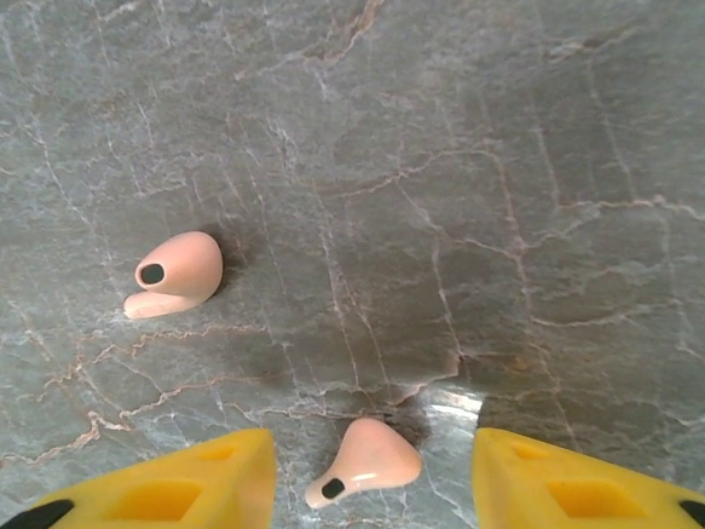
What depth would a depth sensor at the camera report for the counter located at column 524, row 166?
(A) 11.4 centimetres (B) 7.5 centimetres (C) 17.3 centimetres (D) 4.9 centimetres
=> B
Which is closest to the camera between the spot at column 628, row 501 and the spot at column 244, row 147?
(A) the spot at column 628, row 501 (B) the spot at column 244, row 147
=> A
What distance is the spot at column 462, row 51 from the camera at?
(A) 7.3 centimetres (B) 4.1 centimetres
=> A
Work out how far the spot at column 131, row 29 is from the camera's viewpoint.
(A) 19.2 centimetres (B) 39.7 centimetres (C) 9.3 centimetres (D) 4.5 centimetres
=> C
